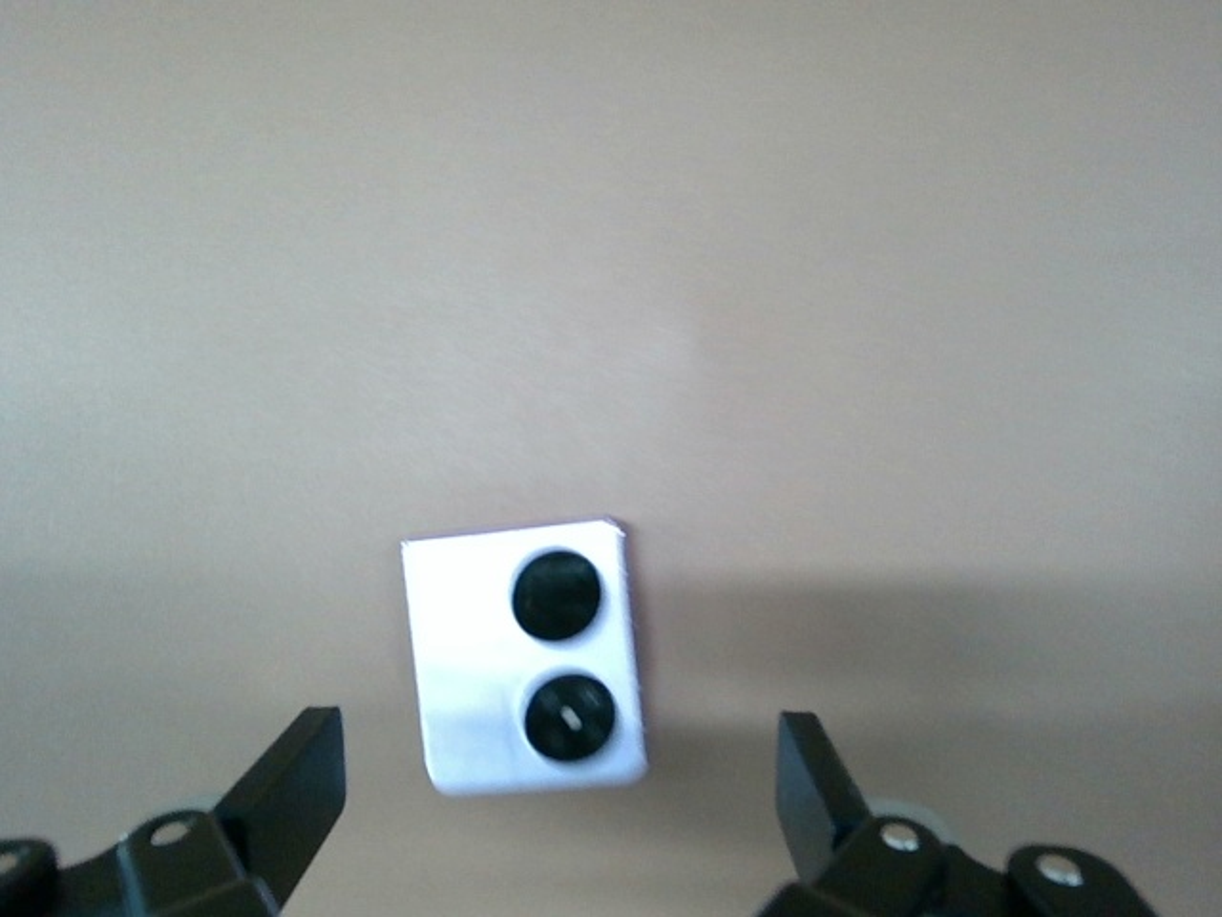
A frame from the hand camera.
The range from the camera to the phone @ 526,660 is 242 mm.
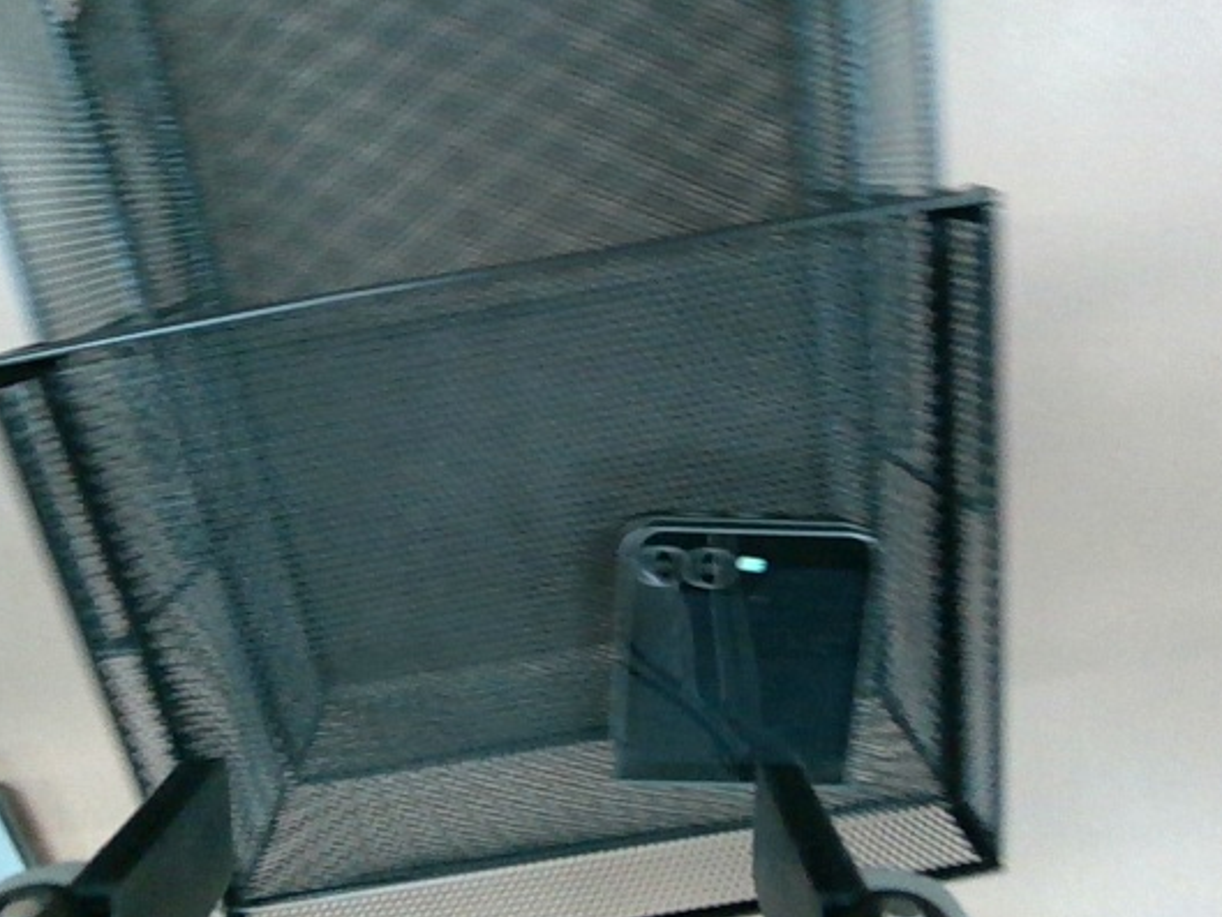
The range from the camera to the black flip phone @ 738,647 is 256 mm.
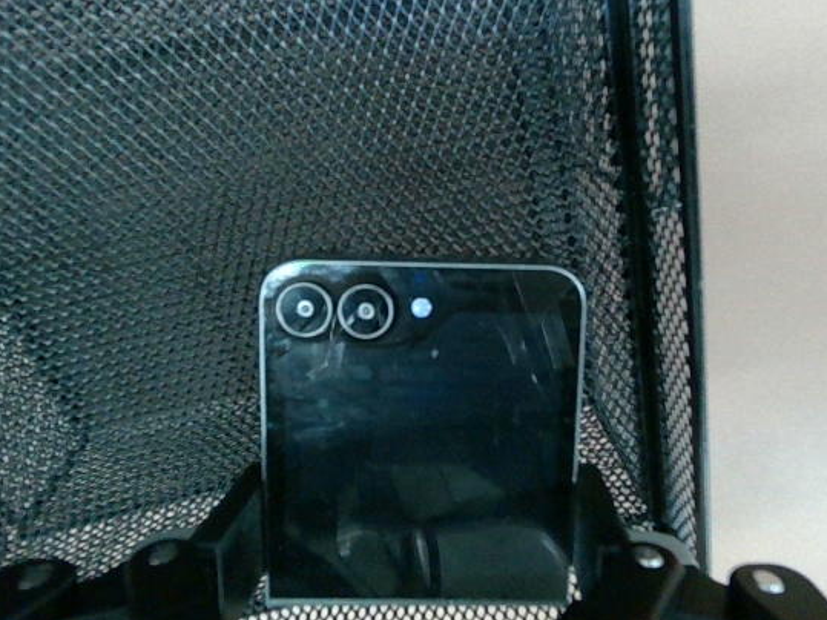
The range from the camera to the small black flip phone @ 422,432 is 134 mm.
